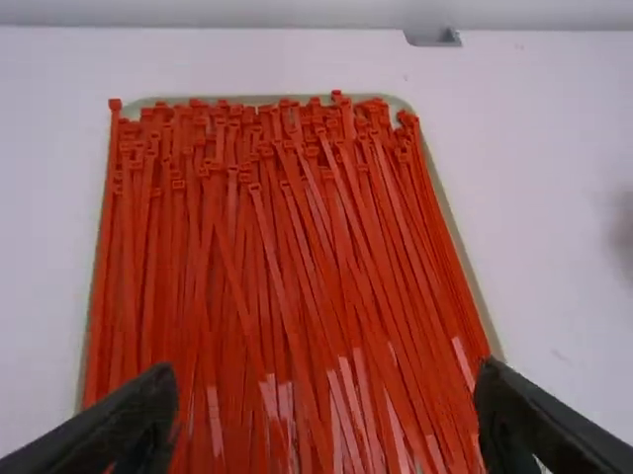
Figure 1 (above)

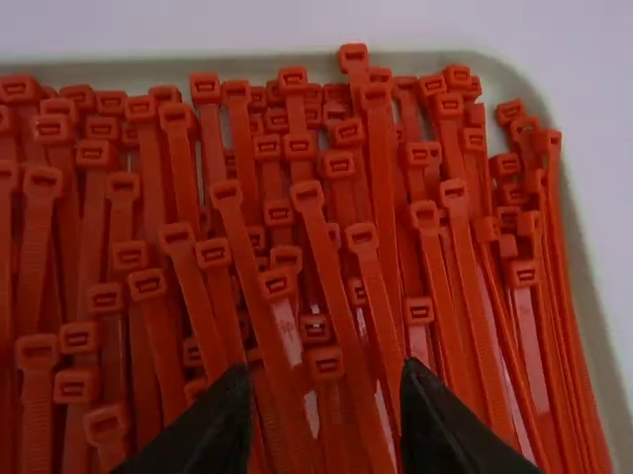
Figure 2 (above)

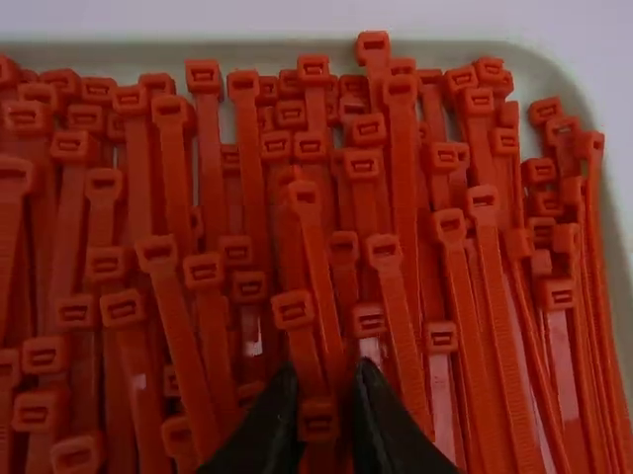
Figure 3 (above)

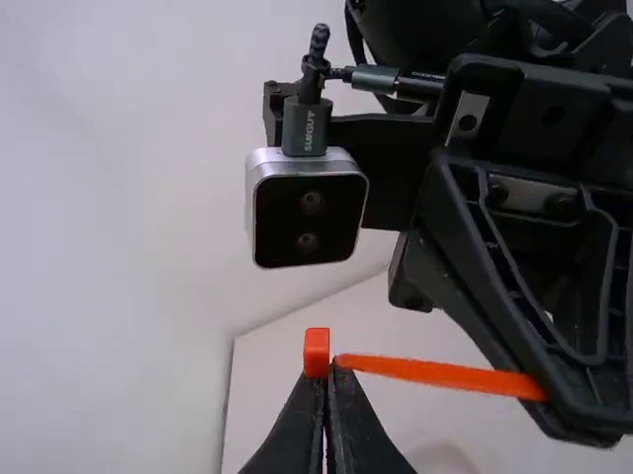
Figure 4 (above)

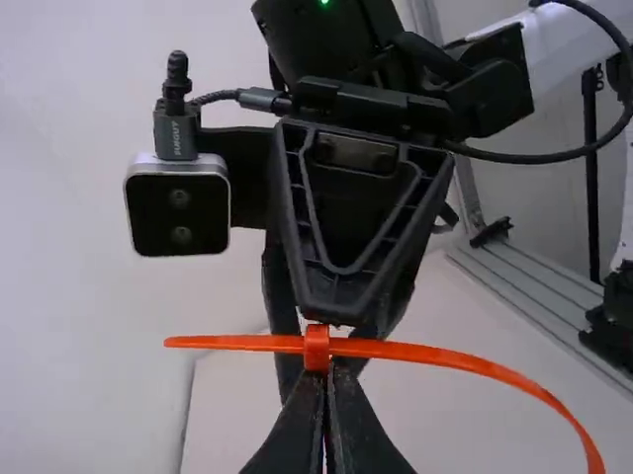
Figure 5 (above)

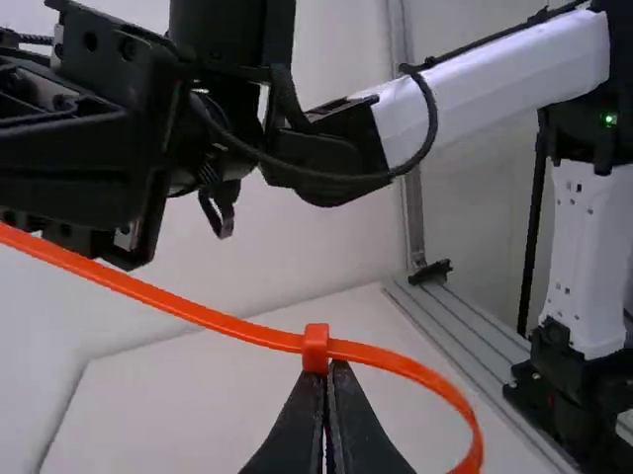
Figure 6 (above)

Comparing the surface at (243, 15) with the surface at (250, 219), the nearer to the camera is the surface at (243, 15).
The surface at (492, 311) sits 1.108 meters from the camera.
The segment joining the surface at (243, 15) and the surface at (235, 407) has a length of 0.608 meters.
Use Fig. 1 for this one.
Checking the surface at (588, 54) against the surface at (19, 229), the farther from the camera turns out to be the surface at (588, 54).
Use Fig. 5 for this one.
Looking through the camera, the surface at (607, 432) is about 0.478 meters away.
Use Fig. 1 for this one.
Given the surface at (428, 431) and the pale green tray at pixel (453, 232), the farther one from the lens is the pale green tray at pixel (453, 232).
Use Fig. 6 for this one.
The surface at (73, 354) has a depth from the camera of 0.811 meters.
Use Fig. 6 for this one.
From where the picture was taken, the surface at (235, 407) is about 0.649 meters away.
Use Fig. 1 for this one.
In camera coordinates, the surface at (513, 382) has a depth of 0.078 meters.
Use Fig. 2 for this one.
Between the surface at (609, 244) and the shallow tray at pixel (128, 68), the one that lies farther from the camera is the surface at (609, 244).
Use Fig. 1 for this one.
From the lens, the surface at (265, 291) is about 0.258 meters away.
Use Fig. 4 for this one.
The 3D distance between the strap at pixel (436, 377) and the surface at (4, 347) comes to 0.519 meters.
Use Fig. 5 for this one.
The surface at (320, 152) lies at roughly 0.137 meters from the camera.
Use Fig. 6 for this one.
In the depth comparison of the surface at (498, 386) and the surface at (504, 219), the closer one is the surface at (498, 386).
